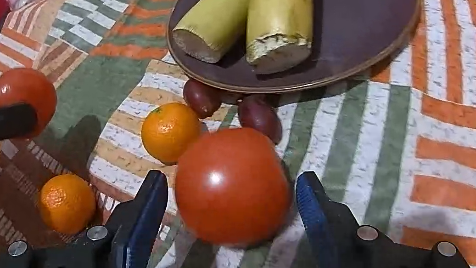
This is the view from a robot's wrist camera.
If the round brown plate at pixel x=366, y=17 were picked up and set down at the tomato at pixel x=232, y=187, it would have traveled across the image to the left.
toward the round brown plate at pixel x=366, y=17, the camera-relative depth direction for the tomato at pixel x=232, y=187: farther
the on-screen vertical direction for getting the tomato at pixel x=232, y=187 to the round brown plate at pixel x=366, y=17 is up
